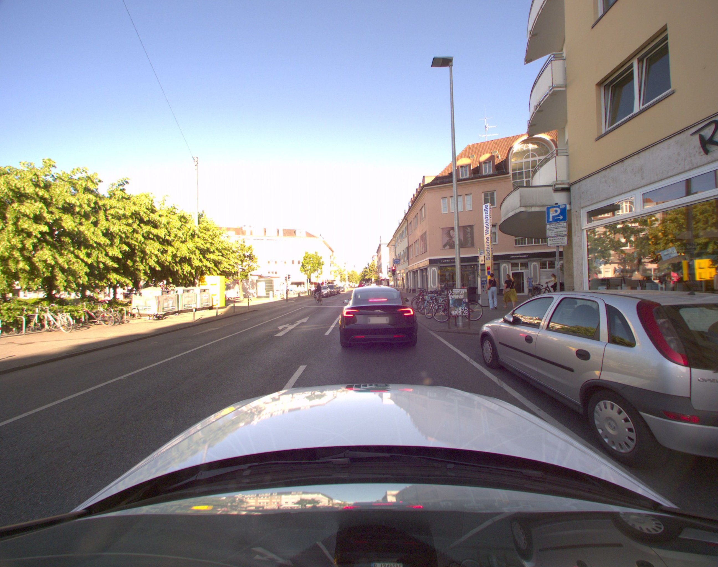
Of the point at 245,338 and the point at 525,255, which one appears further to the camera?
the point at 525,255

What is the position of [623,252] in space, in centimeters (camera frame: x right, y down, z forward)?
(699, -78, 724)

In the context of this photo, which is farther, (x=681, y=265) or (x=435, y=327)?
(x=435, y=327)

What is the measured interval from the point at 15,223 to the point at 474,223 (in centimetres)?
2835

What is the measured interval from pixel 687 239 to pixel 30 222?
22.7 metres

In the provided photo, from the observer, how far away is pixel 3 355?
23.0 ft

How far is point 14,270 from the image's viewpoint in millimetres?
9329

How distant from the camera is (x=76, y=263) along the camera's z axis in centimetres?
1115

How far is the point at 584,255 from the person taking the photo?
8180 mm

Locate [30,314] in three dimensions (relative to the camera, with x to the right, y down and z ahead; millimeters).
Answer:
(-12956, 1246, 10451)

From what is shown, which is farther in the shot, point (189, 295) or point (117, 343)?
point (189, 295)

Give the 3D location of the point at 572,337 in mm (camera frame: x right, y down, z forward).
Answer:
(2188, 576, 2825)

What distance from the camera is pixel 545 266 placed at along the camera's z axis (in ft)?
90.9

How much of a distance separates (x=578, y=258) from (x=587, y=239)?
623 mm

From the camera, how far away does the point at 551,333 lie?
3.11 metres

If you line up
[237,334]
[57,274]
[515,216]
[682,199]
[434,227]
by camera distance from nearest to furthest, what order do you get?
[682,199], [237,334], [515,216], [57,274], [434,227]

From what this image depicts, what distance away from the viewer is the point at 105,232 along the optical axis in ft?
40.5

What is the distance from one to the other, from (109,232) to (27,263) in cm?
366

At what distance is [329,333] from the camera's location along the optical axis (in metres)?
8.34

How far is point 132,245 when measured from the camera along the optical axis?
13844 mm

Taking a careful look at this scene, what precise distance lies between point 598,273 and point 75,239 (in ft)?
65.9

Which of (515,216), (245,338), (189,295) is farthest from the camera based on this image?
(189,295)

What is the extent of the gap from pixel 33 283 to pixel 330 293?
95.3 ft
